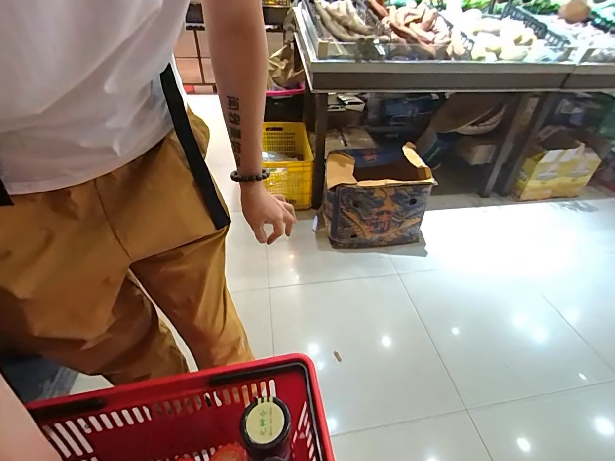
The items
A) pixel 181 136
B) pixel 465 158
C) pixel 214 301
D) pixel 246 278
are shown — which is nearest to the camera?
pixel 181 136

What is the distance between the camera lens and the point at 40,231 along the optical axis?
1.411 feet

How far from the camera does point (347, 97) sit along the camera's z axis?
2.57m

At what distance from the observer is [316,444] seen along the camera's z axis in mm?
438

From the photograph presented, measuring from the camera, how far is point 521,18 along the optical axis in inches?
66.24

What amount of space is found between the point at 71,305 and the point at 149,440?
0.29m

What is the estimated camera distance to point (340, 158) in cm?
168.1

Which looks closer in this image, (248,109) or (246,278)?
(248,109)

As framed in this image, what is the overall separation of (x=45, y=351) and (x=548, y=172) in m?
2.53

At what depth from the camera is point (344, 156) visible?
1.69 metres

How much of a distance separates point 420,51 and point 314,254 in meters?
1.11

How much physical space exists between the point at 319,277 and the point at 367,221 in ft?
1.23

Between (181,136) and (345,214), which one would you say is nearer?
(181,136)

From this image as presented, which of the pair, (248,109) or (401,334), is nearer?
(248,109)

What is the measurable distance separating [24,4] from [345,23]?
1661mm

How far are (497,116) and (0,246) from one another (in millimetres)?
2401

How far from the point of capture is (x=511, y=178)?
2.15m

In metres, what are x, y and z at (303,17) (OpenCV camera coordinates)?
(-0.017, -1.121, 1.629)

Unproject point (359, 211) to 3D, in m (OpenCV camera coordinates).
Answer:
(0.251, -0.093, 1.515)

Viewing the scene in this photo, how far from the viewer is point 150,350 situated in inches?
27.90

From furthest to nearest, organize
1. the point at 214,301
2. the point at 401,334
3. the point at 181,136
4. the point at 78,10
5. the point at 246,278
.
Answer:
the point at 246,278 > the point at 401,334 > the point at 214,301 > the point at 181,136 > the point at 78,10

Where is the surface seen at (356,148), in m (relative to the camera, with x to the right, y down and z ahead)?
(0.314, -0.526, 2.005)

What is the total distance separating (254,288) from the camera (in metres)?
1.45
